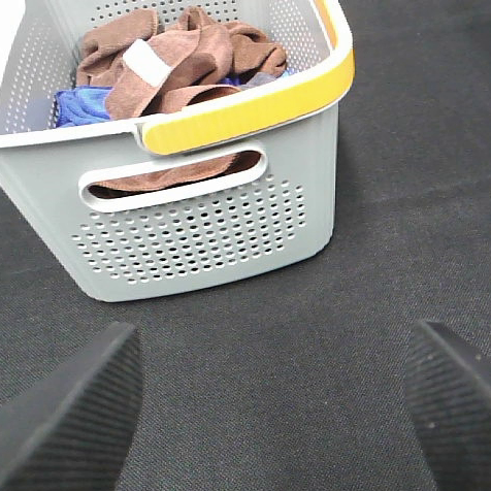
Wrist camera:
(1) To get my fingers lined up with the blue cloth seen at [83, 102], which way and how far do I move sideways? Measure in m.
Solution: 0.178 m to the left
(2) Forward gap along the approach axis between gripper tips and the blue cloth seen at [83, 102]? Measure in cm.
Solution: Roughly 40.7 cm
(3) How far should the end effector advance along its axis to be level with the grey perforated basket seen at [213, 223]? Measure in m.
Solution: Roughly 0.254 m
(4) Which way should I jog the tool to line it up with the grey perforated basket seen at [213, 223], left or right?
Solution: Left
